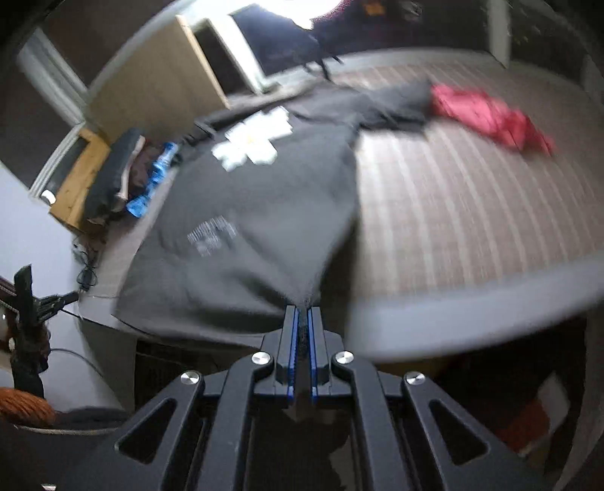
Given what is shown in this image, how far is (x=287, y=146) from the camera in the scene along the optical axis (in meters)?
0.40

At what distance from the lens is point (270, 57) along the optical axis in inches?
21.85

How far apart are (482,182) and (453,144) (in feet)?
0.29

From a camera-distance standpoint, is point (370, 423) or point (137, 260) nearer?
point (370, 423)

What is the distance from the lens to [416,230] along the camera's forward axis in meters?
0.27

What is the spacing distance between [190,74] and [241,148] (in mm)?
368

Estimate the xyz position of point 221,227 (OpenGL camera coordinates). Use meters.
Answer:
(-0.125, 0.040, -0.337)

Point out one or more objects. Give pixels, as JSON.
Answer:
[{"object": "red garment", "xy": [490, 115]}]

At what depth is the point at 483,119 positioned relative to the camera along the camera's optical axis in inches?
10.39

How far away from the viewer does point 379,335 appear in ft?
0.76

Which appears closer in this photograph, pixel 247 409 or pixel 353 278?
pixel 247 409

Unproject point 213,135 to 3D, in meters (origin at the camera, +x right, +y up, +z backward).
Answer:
(-0.243, 0.322, -0.540)

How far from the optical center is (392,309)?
237mm

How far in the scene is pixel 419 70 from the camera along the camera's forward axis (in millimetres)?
417

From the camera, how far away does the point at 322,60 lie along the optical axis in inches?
21.74

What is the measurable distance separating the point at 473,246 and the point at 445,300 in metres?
0.08

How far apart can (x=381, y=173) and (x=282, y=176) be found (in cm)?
15.6
